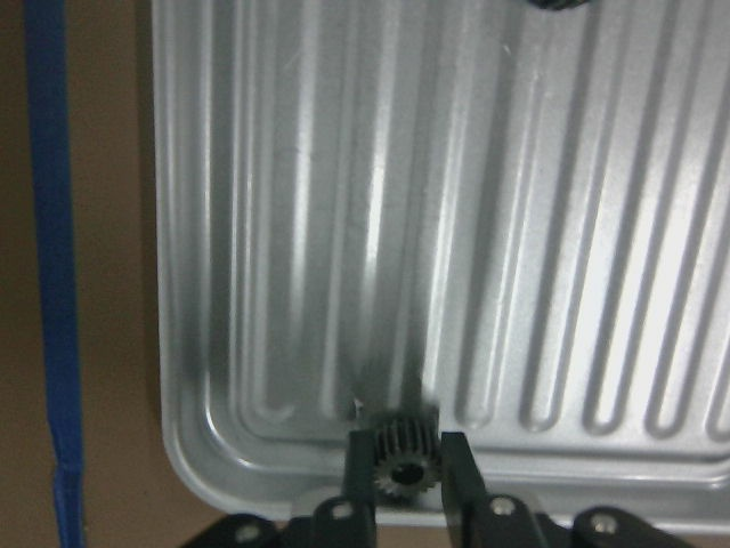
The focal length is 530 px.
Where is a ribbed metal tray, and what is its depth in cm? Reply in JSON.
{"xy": [457, 206], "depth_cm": 14.6}
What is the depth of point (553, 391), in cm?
16.1
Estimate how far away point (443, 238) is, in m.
0.148
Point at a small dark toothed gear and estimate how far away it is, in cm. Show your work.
Location: (406, 442)
Opposite edges: (407, 418), (407, 498)
Span in pixels = 498 - 418 = 80 px
Physical span ≈ 2.2 cm
Distance = focal length * physical span / span in pixels = 530 * 2.2 / 80 = 14.6 cm
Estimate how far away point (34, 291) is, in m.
0.148
